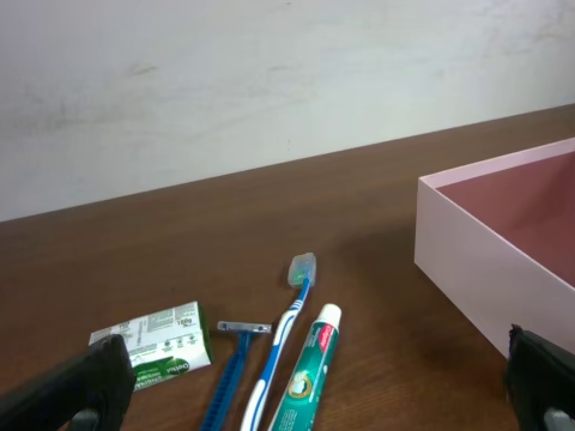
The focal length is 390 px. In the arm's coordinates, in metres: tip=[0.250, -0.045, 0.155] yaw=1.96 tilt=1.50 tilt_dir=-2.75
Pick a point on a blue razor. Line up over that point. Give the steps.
Blue razor: pixel (231, 371)
Going straight down, the gripper lands: below the image
Gap right in the image ≈ -0.082 m
Gap up in the image ≈ 0.124 m
Image right, in the arm's axes = (cos(yaw), sin(yaw)) = (cos(1.96), sin(1.96)) = (-0.379, 0.925)
Image up, in the arm's axes = (-sin(yaw), cos(yaw)) = (-0.925, -0.379)
Move = gap right × image right + gap up × image up = -0.082 × (-0.379, 0.925) + 0.124 × (-0.925, -0.379) = (-0.084, -0.123) m
Goal = tip + move = (0.250, -0.045) + (-0.084, -0.123) = (0.166, -0.168) m
Length of the move = √((-0.084)² + (-0.123)²) = 0.149 m
Lined up before the move (within 0.02 m)? 0.149 ≥ 0.02, so no
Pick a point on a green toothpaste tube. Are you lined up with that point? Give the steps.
Green toothpaste tube: pixel (312, 364)
Going straight down, the gripper lands: below the image
Gap right in the image ≈ -0.020 m
Gap up in the image ≈ 0.116 m
Image right, in the arm's axes = (cos(yaw), sin(yaw)) = (cos(1.96), sin(1.96)) = (-0.379, 0.925)
Image up, in the arm's axes = (-sin(yaw), cos(yaw)) = (-0.925, -0.379)
Move = gap right × image right + gap up × image up = -0.020 × (-0.379, 0.925) + 0.116 × (-0.925, -0.379) = (-0.100, -0.062) m
Goal = tip + move = (0.250, -0.045) + (-0.100, -0.062) = (0.150, -0.107) m
Length of the move = √((-0.100)² + (-0.062)²) = 0.118 m
Lined up (within 0.02 m)? 0.118 ≥ 0.02, so no
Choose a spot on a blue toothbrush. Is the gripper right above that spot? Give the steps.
Blue toothbrush: pixel (278, 344)
Going straight down, the gripper lands: below the image
Gap right in the image ≈ -0.047 m
Gap up in the image ≈ 0.143 m
Image right, in the arm's axes = (cos(yaw), sin(yaw)) = (cos(1.96), sin(1.96)) = (-0.379, 0.925)
Image up, in the arm's axes = (-sin(yaw), cos(yaw)) = (-0.925, -0.379)
Move = gap right × image right + gap up × image up = -0.047 × (-0.379, 0.925) + 0.143 × (-0.925, -0.379) = (-0.114, -0.098) m
Goal = tip + move = (0.250, -0.045) + (-0.114, -0.098) = (0.136, -0.143) m
Length of the move = √((-0.114)² + (-0.098)²) = 0.150 m
Lined up (within 0.02 m)? 0.150 ≥ 0.02, so no
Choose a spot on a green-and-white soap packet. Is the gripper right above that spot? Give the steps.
Green-and-white soap packet: pixel (159, 341)
Going straight down, the gripper lands: below the image
Gap right in the image ≈ -0.134 m
Gap up in the image ≈ 0.136 m
Image right, in the arm's axes = (cos(yaw), sin(yaw)) = (cos(1.96), sin(1.96)) = (-0.379, 0.925)
Image up, in the arm's axes = (-sin(yaw), cos(yaw)) = (-0.925, -0.379)
Move = gap right × image right + gap up × image up = -0.134 × (-0.379, 0.925) + 0.136 × (-0.925, -0.379) = (-0.075, -0.175) m
Goal = tip + move = (0.250, -0.045) + (-0.075, -0.175) = (0.175, -0.220) m
Length of the move = √((-0.075)² + (-0.175)²) = 0.190 m
Lined up (within 0.02 m)? 0.190 ≥ 0.02, so no
